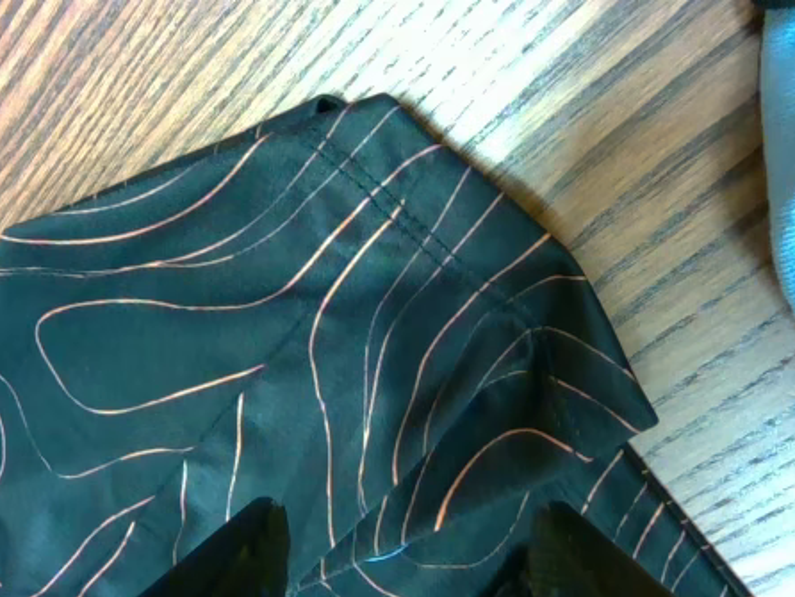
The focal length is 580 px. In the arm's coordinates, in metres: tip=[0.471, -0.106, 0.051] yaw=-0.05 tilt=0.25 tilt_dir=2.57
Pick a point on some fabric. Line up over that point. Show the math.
Fabric: at (295, 327)
Spot straight below the gripper: (450, 403)
Error right in the picture: about -0.041 m
Error up in the picture: about 0.016 m
Picture right, in the arm's axes = (cos(yaw), sin(yaw)) = (cos(-0.05), sin(-0.05)) = (0.999, -0.050)
Picture up, in the arm's axes = (-sin(yaw), cos(yaw)) = (0.050, 0.999)
Move = error right * picture right + error up * picture up = -0.041 * (0.999, -0.050) + 0.016 * (0.050, 0.999) = (-0.040, 0.018) m
Goal = tip + move = (0.471, -0.106) + (-0.040, 0.018) = (0.431, -0.088) m
Length of the move = sqrt((-0.040)^2 + 0.018^2) = 0.044 m
Already lined up (within 0.02 m)? 0.044 >= 0.02, so no
